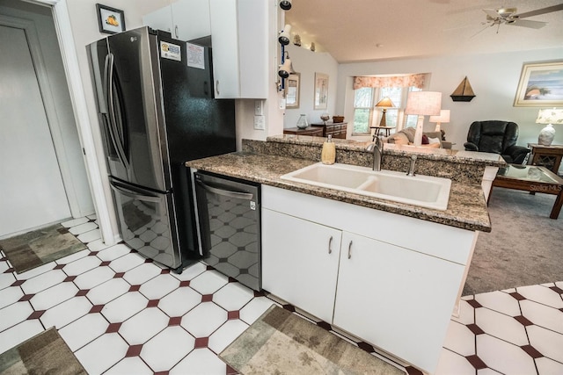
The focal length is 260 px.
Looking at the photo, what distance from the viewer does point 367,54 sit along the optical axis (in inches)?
237

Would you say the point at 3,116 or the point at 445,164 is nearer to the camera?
the point at 445,164

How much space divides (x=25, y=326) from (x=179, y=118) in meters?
1.53

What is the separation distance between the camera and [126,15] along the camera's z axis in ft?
7.14

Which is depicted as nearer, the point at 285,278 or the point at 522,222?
the point at 285,278

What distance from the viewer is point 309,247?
1.44 m

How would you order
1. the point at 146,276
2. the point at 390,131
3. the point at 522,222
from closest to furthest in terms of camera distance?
the point at 146,276, the point at 522,222, the point at 390,131

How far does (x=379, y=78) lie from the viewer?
668 cm

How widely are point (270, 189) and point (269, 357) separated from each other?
89 cm

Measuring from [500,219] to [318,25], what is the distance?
428 cm

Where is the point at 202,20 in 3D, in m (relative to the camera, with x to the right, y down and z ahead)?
(-0.55, -1.16, 1.83)

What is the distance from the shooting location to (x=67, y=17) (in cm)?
186

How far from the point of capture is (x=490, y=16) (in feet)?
10.3

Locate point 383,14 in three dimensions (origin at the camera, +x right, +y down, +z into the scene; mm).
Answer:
(1619, -2737, 4152)

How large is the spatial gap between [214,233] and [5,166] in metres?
2.17

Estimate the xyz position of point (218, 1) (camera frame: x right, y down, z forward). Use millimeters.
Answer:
(-404, -1197, 1688)

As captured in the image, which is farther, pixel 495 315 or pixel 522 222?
pixel 522 222

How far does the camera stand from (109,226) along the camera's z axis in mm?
2361

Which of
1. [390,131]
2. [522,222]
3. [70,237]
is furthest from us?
[390,131]

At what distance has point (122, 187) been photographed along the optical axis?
2076 mm

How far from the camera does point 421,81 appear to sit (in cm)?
617

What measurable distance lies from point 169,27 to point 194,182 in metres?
1.26

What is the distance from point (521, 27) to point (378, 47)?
2.26 metres
